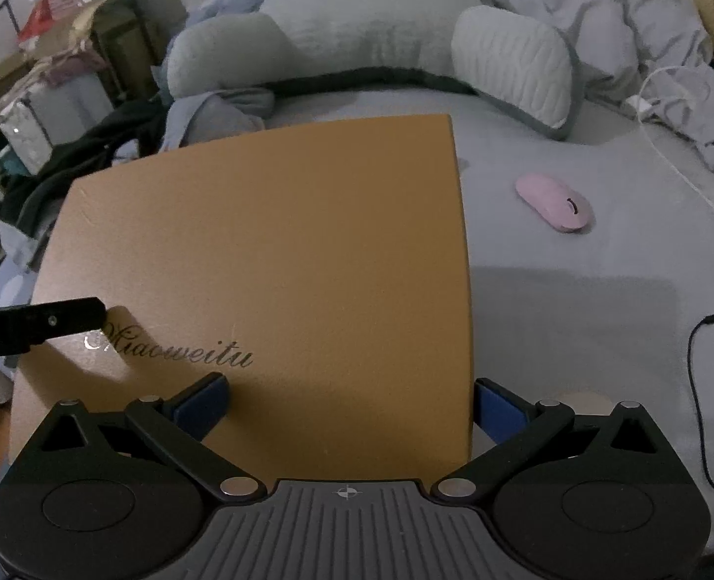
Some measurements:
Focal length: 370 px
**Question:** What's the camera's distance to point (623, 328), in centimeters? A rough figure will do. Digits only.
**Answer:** 31

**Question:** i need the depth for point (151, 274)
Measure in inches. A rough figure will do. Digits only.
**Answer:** 6

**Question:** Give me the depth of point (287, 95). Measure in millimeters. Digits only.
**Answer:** 679

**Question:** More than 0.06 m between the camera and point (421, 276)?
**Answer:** Yep

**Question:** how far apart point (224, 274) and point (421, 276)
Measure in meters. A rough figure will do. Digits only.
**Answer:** 0.08

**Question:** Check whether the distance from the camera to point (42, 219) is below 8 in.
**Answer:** Nope

